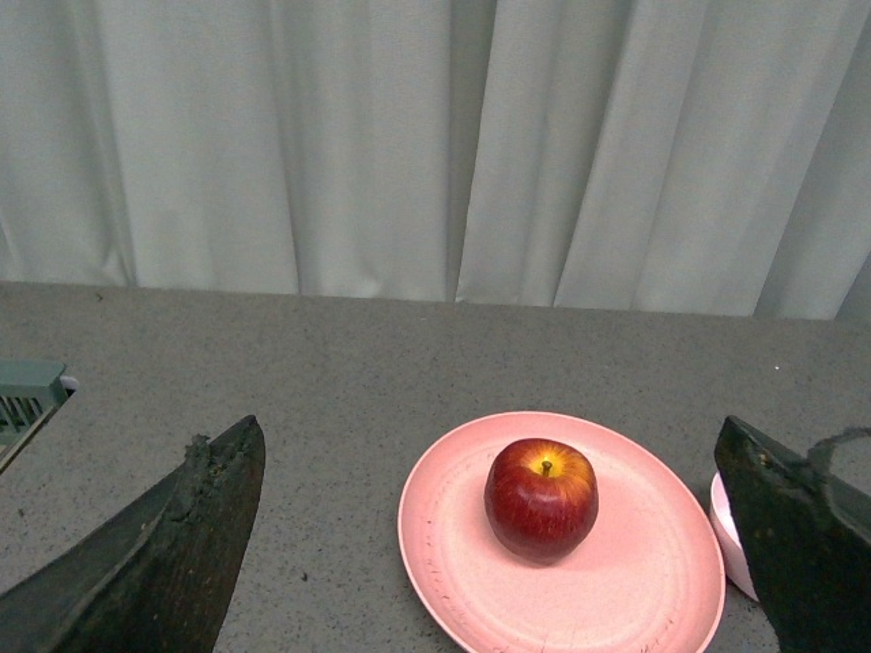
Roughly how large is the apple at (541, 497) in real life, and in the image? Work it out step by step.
Actual size ~ 8.2 cm
Edges: (522, 556), (560, 443)
Size in the image = sqrt((560 - 522)**2 + (556 - 443)**2) = 119 px
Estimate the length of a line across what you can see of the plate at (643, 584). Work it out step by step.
Actual size ~ 22.6 cm
Edges: (399, 532), (712, 532)
Size in the image = 712 - 399 = 313 px
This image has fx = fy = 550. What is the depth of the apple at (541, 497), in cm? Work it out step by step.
Depth = focal length * actual size / size in the image = 550 * 8.2 / 119 = 37.9 cm
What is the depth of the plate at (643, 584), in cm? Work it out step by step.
Depth = focal length * actual size / size in the image = 550 * 22.6 / 313 = 39.7 cm
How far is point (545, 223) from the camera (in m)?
0.66
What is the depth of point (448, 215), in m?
0.65
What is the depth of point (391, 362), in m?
0.59
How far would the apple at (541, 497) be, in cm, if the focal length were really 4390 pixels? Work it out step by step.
Depth = focal length * actual size / size in the image = 4390 * 8.2 / 119 = 302.5 cm
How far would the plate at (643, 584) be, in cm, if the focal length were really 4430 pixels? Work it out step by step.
Depth = focal length * actual size / size in the image = 4430 * 22.6 / 313 = 319.9 cm
